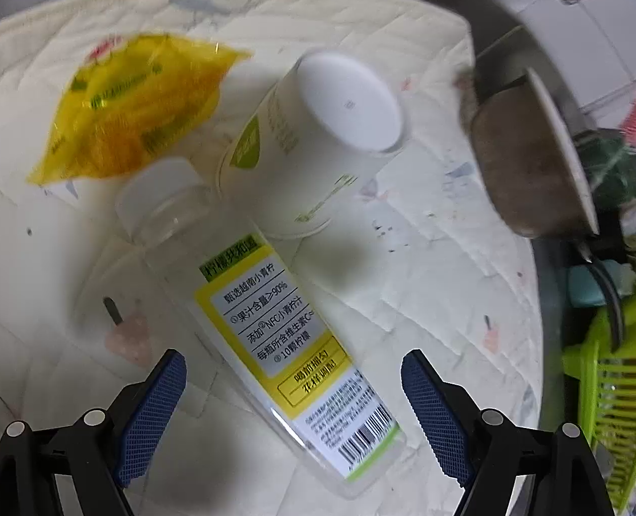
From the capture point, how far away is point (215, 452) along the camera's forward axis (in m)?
0.132

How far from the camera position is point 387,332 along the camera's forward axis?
191mm

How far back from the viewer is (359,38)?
224 mm

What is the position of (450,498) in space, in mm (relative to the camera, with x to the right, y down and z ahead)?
(122, 207, 193)

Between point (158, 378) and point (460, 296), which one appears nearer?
point (158, 378)

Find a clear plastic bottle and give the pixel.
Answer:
(270,328)

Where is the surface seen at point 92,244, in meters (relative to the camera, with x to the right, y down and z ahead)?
(-0.112, -0.008, 0.125)

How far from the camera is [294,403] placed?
0.102 meters

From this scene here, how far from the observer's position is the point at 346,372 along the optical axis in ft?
0.370

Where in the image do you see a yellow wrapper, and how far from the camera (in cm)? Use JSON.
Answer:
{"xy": [139, 106], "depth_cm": 11.6}

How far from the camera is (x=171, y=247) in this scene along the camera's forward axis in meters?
0.098

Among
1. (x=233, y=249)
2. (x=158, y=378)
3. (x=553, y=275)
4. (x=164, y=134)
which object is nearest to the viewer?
(x=158, y=378)

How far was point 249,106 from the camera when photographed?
0.588 ft

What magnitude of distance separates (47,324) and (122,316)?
4.4 cm

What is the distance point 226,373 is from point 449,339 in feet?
0.532

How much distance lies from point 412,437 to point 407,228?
0.492 ft

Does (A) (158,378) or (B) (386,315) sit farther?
(B) (386,315)

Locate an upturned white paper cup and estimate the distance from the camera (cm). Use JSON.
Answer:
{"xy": [321, 147], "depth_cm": 10.3}

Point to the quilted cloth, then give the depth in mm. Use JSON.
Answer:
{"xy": [442, 297], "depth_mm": 218}

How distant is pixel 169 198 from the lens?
0.104 meters

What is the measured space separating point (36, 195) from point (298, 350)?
0.159m
